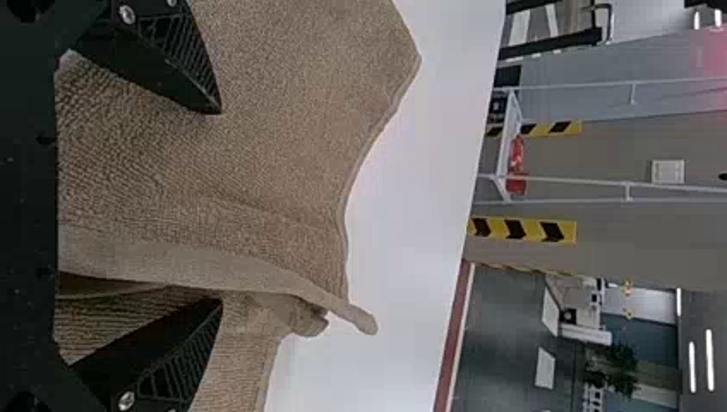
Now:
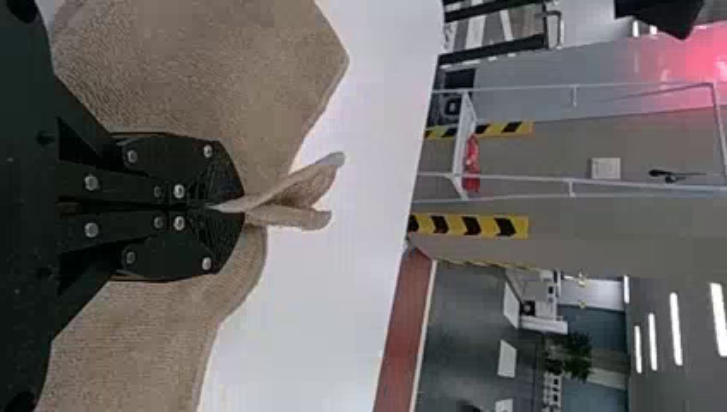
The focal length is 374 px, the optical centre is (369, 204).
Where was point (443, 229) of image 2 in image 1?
[484, 232]
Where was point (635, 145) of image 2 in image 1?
[702, 146]
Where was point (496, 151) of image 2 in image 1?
[543, 152]
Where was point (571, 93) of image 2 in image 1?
[630, 90]
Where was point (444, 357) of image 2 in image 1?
[480, 364]
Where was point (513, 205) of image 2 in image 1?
[562, 209]
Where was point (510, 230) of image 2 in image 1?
[557, 236]
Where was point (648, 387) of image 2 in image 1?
[704, 408]
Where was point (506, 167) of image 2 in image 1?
[554, 169]
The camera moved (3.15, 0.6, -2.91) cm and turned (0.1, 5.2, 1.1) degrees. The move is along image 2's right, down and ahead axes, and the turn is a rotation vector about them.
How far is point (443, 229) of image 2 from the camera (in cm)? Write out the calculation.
Same point in image 1: (484, 232)
Lens distortion: small
Without the rotation = (484, 232) rotated by (-0.1, -5.2, -1.1) degrees = (448, 230)
Disparity in x = 448 − 443 = 5 px, too small to triangulate
Estimated depth ≈ 226.2 cm
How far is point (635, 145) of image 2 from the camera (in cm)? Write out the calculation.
Same point in image 1: (702, 146)
Lens distortion: small
Without the rotation = (702, 146) rotated by (-0.1, -5.2, -1.1) degrees = (644, 145)
Disparity in x = 644 − 635 = 9 px, too small to triangulate
Estimated depth ≈ 191.7 cm
